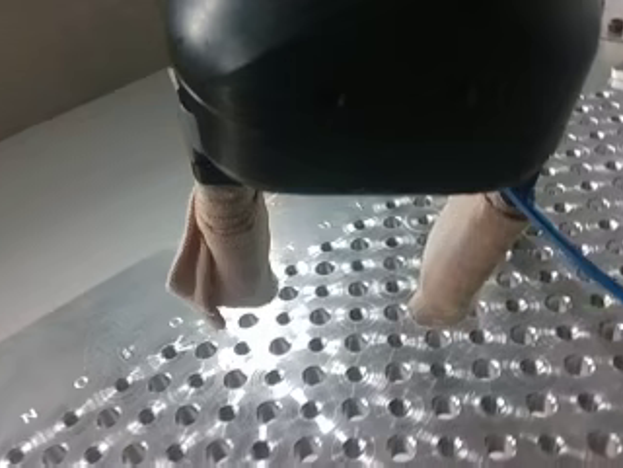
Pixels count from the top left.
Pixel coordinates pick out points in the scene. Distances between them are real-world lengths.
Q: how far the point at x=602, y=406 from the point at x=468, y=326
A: Roughly 4.9cm.
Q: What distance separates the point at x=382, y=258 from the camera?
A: About 24.6cm.
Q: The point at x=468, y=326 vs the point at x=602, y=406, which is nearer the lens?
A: Looks like the point at x=602, y=406.
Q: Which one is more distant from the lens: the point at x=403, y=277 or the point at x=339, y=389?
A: the point at x=403, y=277
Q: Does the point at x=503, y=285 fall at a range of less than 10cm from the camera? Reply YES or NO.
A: NO
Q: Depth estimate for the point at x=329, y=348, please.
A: 21.1cm.
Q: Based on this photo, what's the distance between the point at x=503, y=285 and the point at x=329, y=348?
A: About 7.0cm, straight-line.
